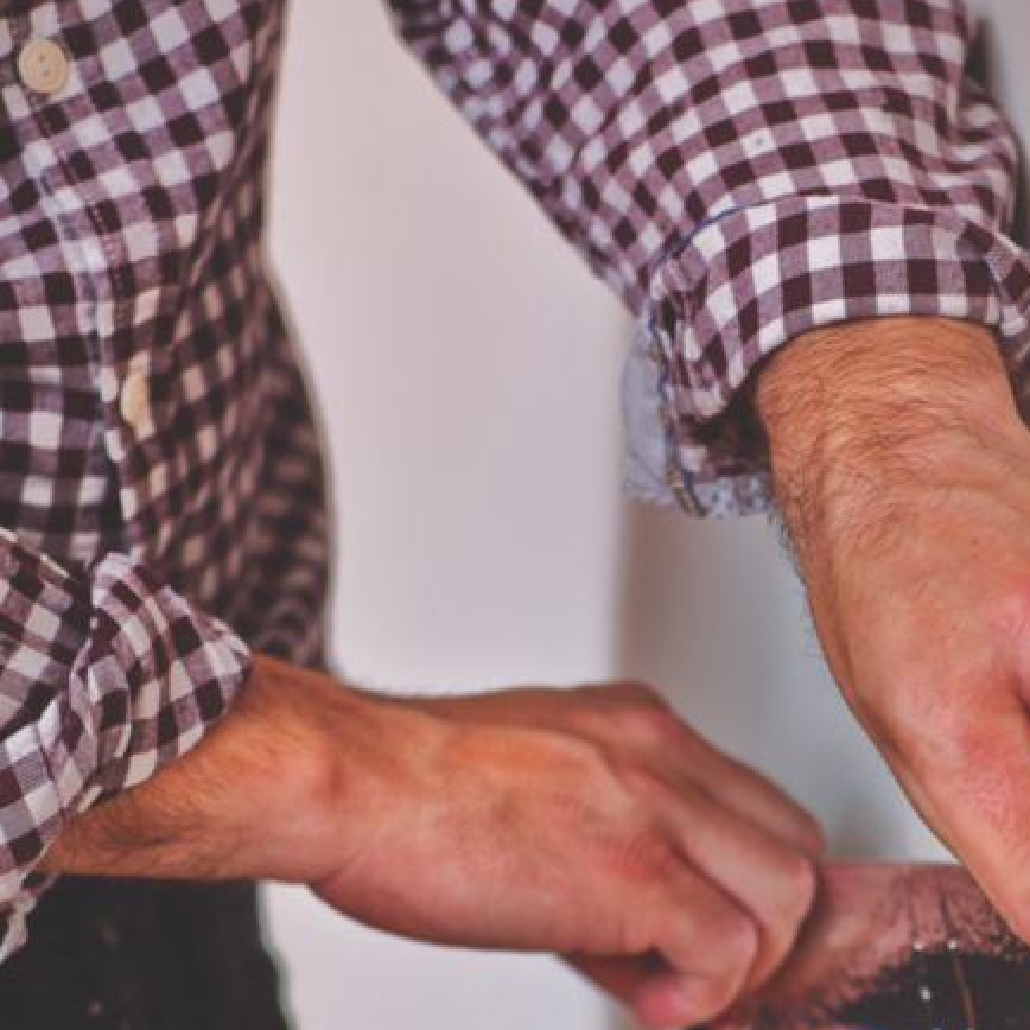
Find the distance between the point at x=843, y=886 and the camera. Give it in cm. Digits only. 115.1
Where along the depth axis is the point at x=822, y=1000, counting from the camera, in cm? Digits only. 115.7
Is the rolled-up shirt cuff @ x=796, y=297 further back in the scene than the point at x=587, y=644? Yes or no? No
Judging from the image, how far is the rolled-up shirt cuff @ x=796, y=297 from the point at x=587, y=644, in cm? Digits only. 40.8
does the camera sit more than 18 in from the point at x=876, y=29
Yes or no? Yes
